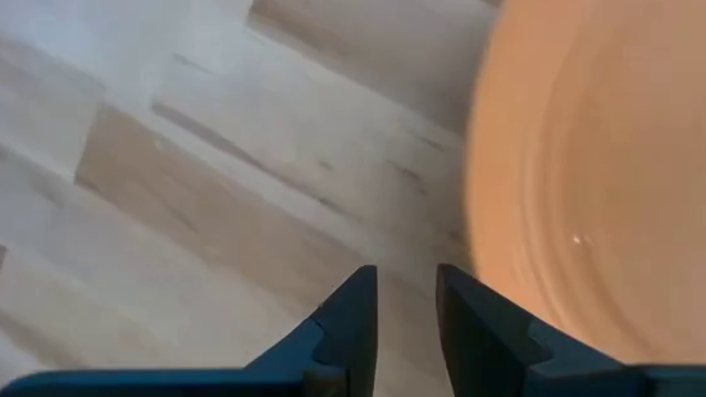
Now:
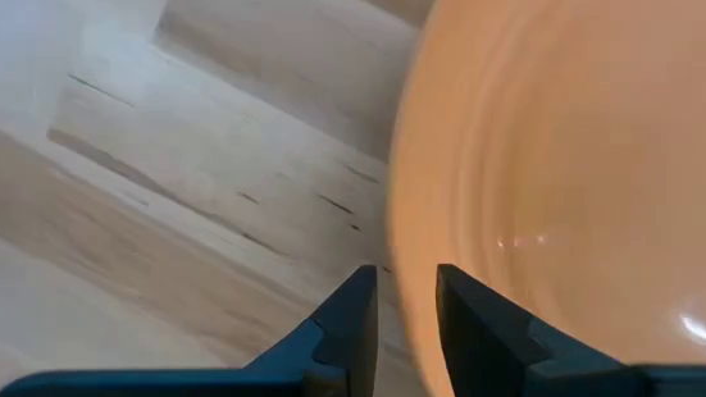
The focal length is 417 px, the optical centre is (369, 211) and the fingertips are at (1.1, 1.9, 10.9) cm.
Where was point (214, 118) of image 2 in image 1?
[300, 92]
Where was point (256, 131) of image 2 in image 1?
[338, 104]
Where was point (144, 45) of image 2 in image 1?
[239, 27]
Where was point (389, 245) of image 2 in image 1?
[464, 215]
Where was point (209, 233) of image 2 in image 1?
[288, 198]
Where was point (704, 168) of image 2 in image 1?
out of view
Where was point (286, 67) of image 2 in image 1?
[368, 44]
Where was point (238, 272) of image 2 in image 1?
[314, 235]
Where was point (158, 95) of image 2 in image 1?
[251, 72]
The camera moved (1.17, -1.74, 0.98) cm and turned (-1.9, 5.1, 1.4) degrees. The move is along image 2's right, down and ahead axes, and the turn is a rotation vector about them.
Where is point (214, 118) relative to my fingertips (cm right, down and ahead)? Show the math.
In image 1: (300, 92)
Lens distortion: small
With the camera's turn undone = (300, 92) rotated by (1.9, -5.1, -1.4) degrees = (257, 77)
Shift in x = 257 - 214 = 43 px
Pixels from centre = 257 - 369 = -112 px
Depth = (focal length · move right - pixels from centre · move ahead) / shift = (417 · 1.17 - (-112) · 0.98) / 43 = (487.89 - (-109.76)) / 43 = 597.65 / 43 = 13.9 cm
Right of the camera = (x - centre x) · depth / focal length = (214 - 369) · 13.9 / 417 = -5.2 cm
Down from the camera = (y - centre y) · depth / focal length = (118 - 211) · 13.9 / 417 = -3.1 cm
From the fingertips = (right, down, depth) - fingertips = (-5.2, -3.1, 13.9) - (1.1, 1.9, 10.9) = (-6.3, -5.0, 3.0) cm
Between the fingers? no
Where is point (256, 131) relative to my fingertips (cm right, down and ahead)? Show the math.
In image 1: (338, 104)
Lens distortion: small
With the camera's turn undone = (338, 104) rotated by (1.9, -5.1, -1.4) degrees = (297, 89)
Shift in y = 89 - 131 = -42 px
Pixels from centre = 89 - 211 = -122 px
Depth = (focal length · move down - pixels from centre · move ahead) / shift = (417 · (-1.74) - (-122) · 0.98) / (-42) = (-725.58 - (-119.56)) / (-42) = -606.02 / (-42) = 14.4 cm
Right of the camera = (x - centre x) · depth / focal length = (256 - 369) · 14.4 / 417 = -3.9 cm
Down from the camera = (y - centre y) · depth / focal length = (131 - 211) · 14.4 / 417 = -2.8 cm
From the fingertips = (right, down, depth) - fingertips = (-3.9, -2.8, 14.4) - (1.1, 1.9, 10.9) = (-5.0, -4.7, 3.5) cm
Between the fingers? no
